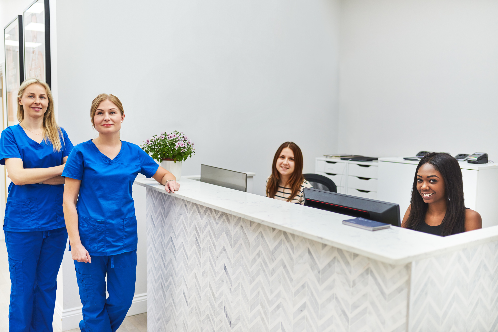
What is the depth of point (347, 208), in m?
1.510
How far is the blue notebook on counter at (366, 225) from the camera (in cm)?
131.0
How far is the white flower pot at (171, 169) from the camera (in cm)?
234.0
